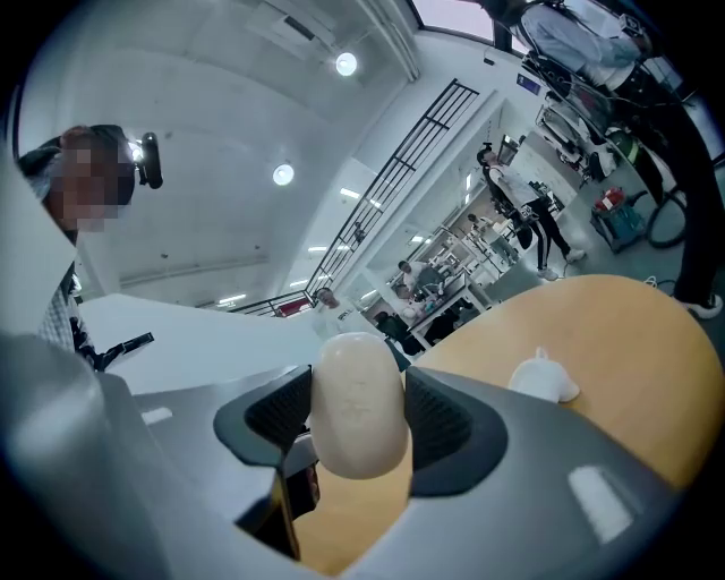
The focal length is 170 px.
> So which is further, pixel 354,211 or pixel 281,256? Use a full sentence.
Of pixel 354,211 and pixel 281,256, the one farther from the camera is pixel 281,256.
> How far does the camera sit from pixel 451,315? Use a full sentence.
From the look of it, pixel 451,315 is 2.12 m from the camera.
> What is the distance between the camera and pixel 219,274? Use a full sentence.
Relative to the camera, pixel 219,274 sits at a depth of 4.10 m.
